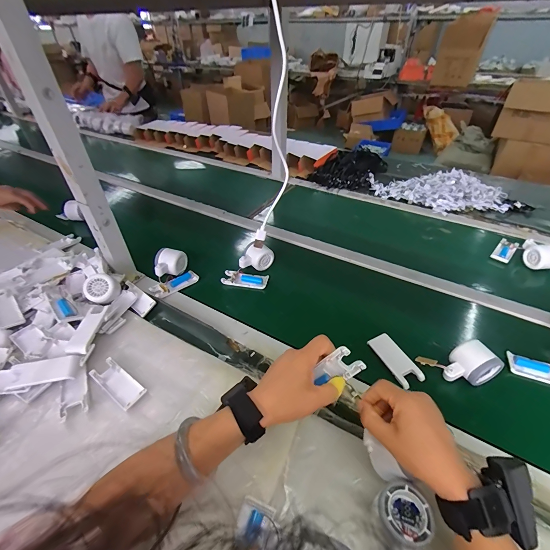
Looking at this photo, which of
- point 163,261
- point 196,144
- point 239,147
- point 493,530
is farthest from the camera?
point 196,144

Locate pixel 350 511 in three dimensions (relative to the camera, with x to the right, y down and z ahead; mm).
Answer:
(102, 321, 395)

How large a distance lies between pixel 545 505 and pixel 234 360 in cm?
45.2

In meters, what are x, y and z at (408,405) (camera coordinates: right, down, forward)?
(0.145, 0.142, 0.316)

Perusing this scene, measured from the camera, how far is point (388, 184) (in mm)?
1017

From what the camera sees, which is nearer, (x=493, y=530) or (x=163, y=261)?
(x=493, y=530)

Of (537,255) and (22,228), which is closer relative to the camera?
(537,255)

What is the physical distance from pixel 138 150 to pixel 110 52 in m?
0.901

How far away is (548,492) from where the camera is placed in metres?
0.362

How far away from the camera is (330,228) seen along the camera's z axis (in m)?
0.872

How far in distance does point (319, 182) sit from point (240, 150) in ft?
1.334

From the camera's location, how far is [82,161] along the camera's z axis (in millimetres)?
490

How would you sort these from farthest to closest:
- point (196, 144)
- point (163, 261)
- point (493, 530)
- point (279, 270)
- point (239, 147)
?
point (196, 144)
point (239, 147)
point (279, 270)
point (163, 261)
point (493, 530)

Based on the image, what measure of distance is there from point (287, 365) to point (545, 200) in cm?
118.3

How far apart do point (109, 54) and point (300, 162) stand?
1.665 metres

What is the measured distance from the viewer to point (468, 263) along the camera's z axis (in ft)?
2.473

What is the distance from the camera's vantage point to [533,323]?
22.72 inches

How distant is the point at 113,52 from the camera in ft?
6.004

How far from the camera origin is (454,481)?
278 millimetres

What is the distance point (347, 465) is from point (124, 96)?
207.5 cm

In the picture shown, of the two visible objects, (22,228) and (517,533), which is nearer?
(517,533)

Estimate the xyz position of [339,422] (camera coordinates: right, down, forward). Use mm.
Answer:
(96, 219, 431)

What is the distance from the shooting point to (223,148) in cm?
126.6
